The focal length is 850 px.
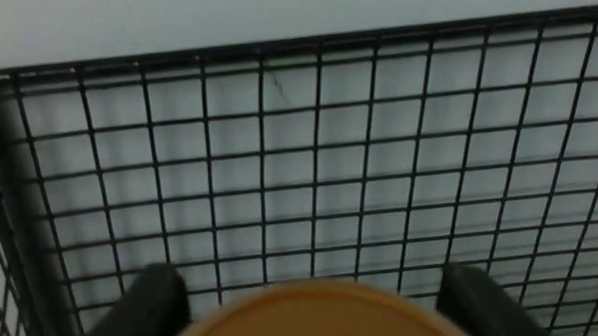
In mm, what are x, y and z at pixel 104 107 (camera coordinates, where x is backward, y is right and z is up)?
(-193, -44, 14)

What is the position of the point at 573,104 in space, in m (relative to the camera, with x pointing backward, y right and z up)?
(-0.221, 0.071, 0.017)

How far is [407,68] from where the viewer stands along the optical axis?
20.3cm

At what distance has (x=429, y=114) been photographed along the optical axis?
0.21 metres

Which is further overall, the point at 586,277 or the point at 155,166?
the point at 586,277

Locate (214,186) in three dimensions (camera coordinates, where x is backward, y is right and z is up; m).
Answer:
(-0.218, -0.021, -0.005)

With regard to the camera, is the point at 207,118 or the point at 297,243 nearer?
the point at 207,118

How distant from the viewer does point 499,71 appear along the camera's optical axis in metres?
0.21

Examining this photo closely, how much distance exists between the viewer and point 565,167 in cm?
24.1

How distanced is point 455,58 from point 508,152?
4.0 centimetres

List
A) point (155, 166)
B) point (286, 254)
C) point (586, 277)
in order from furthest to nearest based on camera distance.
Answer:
point (586, 277) → point (286, 254) → point (155, 166)

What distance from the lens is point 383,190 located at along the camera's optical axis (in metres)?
0.23

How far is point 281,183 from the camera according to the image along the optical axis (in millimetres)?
222

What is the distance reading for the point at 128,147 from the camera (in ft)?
0.67

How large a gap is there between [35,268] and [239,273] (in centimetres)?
5.6

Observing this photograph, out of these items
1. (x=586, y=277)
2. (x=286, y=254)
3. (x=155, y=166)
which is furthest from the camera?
(x=586, y=277)

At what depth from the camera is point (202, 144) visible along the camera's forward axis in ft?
0.68

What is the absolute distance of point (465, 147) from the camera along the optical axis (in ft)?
0.74

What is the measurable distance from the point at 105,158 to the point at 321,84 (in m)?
0.05

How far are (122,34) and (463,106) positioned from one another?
87 mm

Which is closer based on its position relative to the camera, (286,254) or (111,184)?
(111,184)
